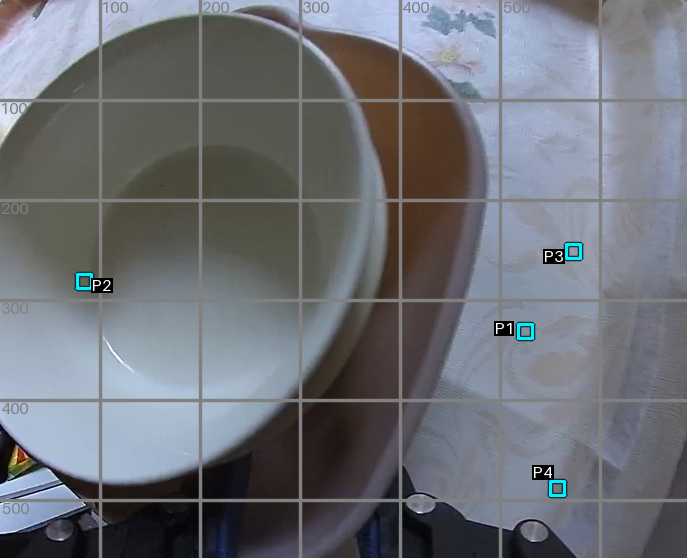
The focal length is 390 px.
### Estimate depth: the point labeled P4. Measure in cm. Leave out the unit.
9.9

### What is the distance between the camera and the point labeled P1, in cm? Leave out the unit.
11.5

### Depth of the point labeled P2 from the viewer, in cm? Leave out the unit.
11.7

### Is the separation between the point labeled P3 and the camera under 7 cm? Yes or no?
No.

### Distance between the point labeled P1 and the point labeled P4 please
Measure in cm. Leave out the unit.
5.4

